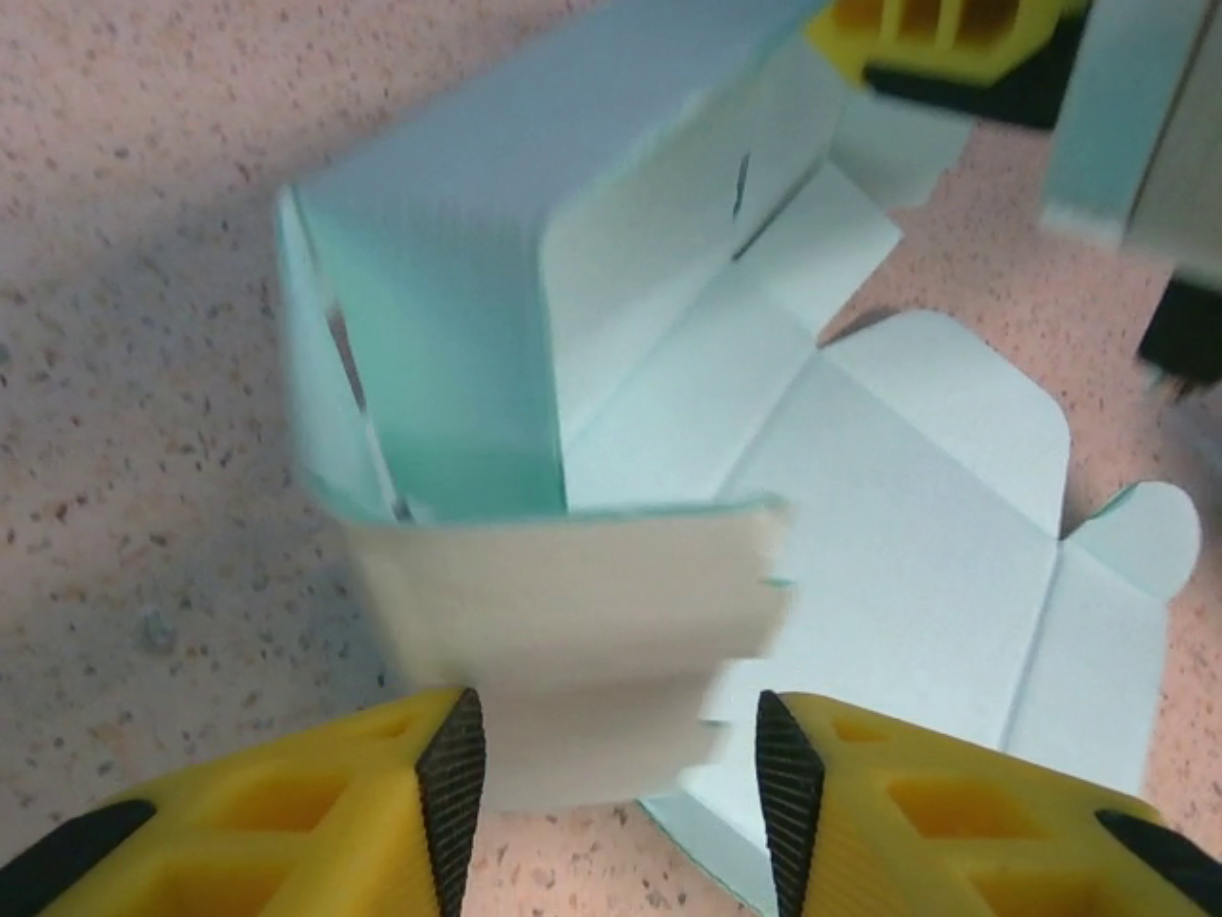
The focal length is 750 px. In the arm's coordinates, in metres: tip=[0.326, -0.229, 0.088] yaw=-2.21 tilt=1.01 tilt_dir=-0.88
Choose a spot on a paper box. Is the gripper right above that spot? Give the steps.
Paper box: at (575, 415)
Going straight down, the gripper lands at: (590, 742)
Error right in the picture ~ 0.013 m (measured in the arm's xy plane; from this camera angle, the point appears left of the landing spot)
Error up in the picture ~ 0.090 m
Picture right, in the arm's axes = (cos(yaw), sin(yaw)) = (cos(-2.21), sin(-2.21)) = (-0.597, -0.803)
Picture up, in the arm's axes = (-sin(yaw), cos(yaw)) = (0.803, -0.597)
Move = error right * picture right + error up * picture up = 0.013 * (-0.597, -0.803) + 0.090 * (0.803, -0.597) = (0.065, -0.064) m
New position = tip + move = (0.326, -0.229) + (0.065, -0.064) = (0.391, -0.293) m
Length of the move = sqrt(0.065**2 + (-0.064)**2) = 0.091 m
Lined up (within 0.02 m)? 0.091 >= 0.02, so no
